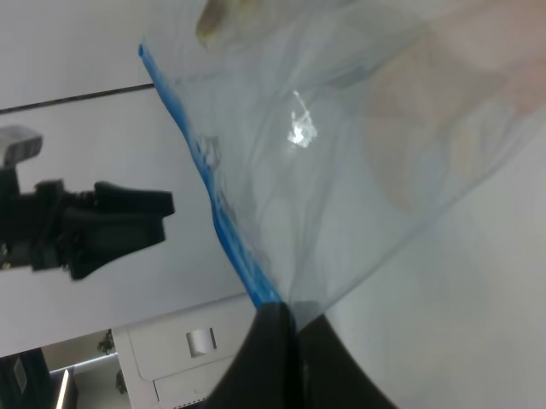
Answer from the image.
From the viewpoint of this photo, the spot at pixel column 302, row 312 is 4.3 inches away.
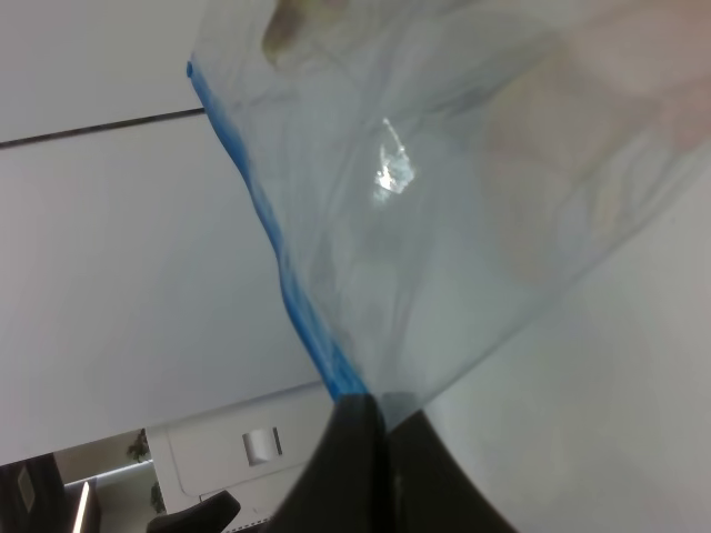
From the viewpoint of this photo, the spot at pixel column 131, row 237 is 29.4 inches away.
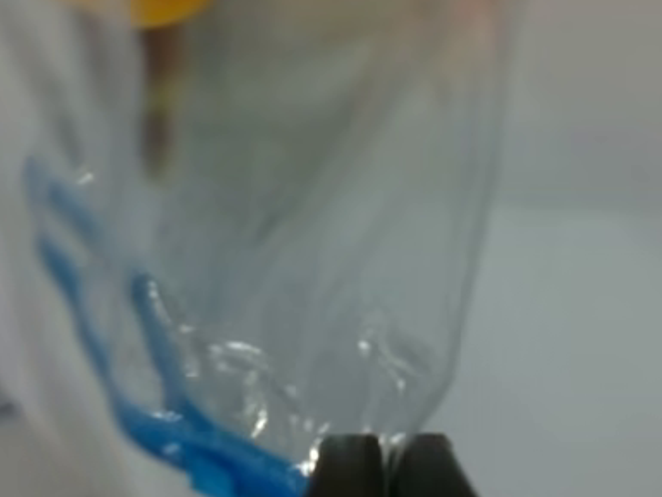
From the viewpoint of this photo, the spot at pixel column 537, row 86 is 7.4 inches away.
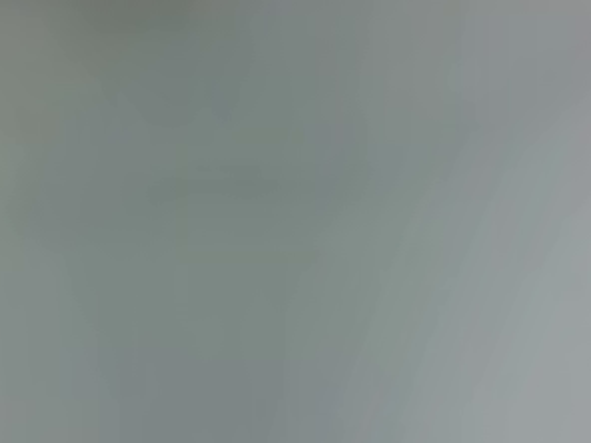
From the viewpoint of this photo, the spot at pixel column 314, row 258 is 10.3 inches away.
